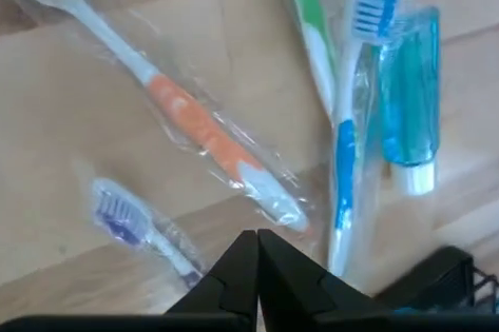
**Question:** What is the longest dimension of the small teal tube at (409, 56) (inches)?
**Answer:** Somewhere around 3.5 inches.

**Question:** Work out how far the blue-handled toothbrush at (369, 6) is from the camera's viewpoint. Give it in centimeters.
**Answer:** 11.8 centimeters from the camera.

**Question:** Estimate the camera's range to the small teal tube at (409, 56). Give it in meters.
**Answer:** 0.143 meters from the camera.

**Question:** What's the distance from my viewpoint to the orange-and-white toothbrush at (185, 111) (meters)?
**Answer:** About 0.136 meters.

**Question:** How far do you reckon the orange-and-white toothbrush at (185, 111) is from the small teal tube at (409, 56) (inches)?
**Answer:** Approximately 3.8 inches.

